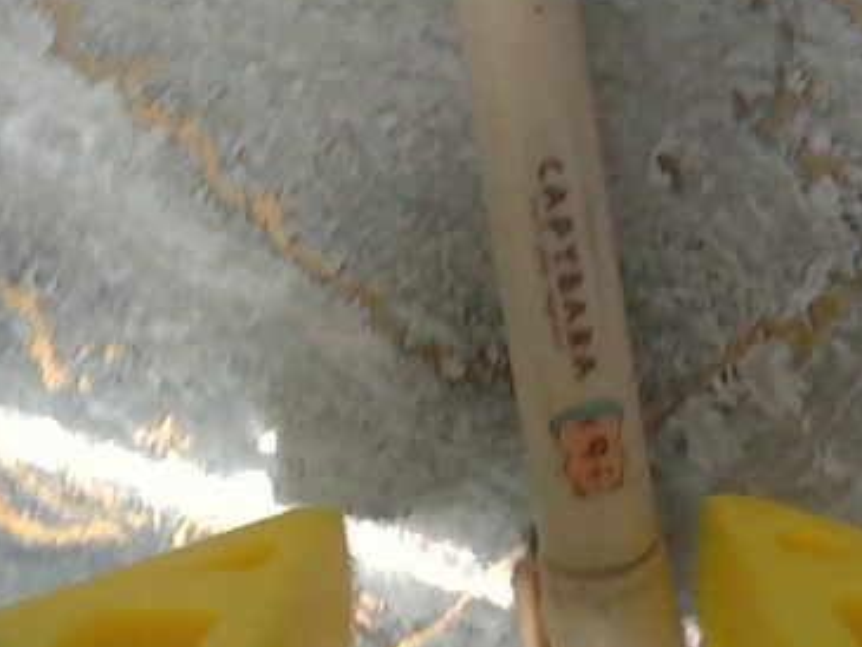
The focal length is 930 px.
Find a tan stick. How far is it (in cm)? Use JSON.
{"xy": [601, 558], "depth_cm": 9.0}
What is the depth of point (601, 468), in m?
0.088
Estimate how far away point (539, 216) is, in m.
0.084
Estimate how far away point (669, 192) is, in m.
0.090
